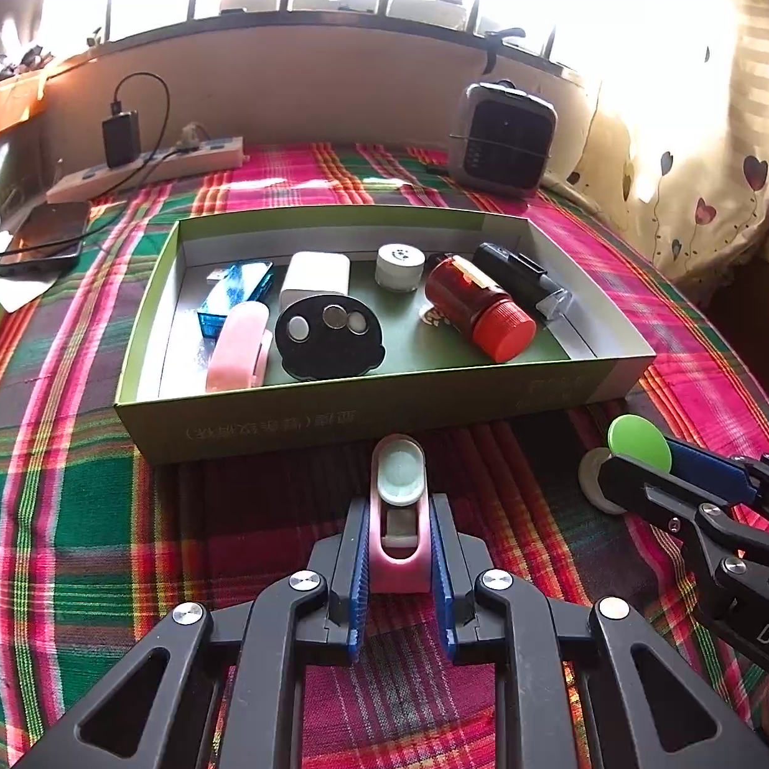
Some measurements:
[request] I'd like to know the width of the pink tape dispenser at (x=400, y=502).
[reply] Approx. 1.7 cm.
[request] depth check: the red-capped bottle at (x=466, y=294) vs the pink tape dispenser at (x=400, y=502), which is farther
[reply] The red-capped bottle.
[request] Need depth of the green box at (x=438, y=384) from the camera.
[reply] Approx. 13.1 cm.
